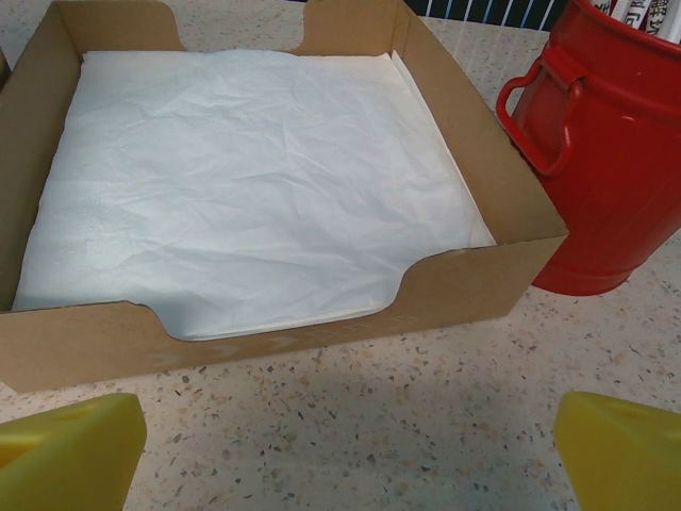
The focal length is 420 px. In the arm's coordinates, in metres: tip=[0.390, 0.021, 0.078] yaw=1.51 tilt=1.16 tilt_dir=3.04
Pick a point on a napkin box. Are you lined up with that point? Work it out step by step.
Napkin box: at (500, 272)
Going straight down, the gripper lands at: (329, 483)
Gap right in the image: about 0.059 m
Gap up in the image: about 0.063 m
Image right, in the arm's axes = (cos(yaw), sin(yaw)) = (cos(1.51), sin(1.51)) = (0.061, 0.998)
Image up, in the arm's axes = (-sin(yaw), cos(yaw)) = (-0.998, 0.061)
Move = gap right * image right + gap up * image up = 0.059 * (0.061, 0.998) + 0.063 * (-0.998, 0.061) = (-0.059, 0.063) m
Goal = tip + move = (0.390, 0.021) + (-0.059, 0.063) = (0.331, 0.084) m
Distance to move = sqrt((-0.059)^2 + 0.063^2) = 0.086 m
Lined up (within 0.02 m)? 0.086 >= 0.02, so no
